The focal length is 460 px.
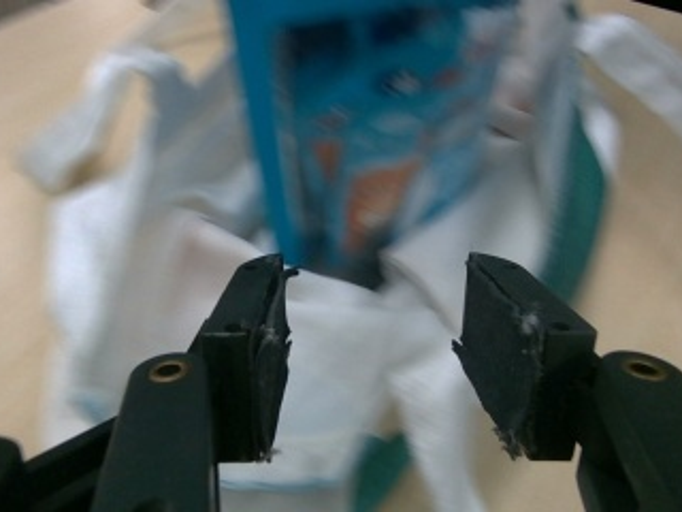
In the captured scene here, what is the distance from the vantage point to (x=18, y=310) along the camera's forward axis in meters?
0.225

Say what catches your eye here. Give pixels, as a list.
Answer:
- pouch (367, 105)

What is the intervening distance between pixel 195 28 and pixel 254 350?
400 mm

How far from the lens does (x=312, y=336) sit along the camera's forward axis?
8.01 inches

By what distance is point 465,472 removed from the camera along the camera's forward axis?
0.589 ft

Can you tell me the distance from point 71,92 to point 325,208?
0.253 meters

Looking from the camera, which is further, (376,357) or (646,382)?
(376,357)

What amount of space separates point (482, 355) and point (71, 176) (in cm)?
28.1

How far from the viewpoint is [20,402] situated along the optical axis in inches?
7.81

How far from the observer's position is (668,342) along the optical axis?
0.220 meters

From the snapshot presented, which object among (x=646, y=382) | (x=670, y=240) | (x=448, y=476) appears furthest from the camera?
(x=670, y=240)

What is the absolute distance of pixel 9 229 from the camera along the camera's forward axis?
0.256 meters

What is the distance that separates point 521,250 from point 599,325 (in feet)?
0.168

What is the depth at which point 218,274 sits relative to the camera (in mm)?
227

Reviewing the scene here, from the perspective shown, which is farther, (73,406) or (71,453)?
(73,406)

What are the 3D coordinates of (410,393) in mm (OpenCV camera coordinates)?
(29, 57, 192)

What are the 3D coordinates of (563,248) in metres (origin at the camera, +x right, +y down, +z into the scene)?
(0.120, -0.004, 0.248)

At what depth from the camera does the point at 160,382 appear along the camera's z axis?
2.61 inches
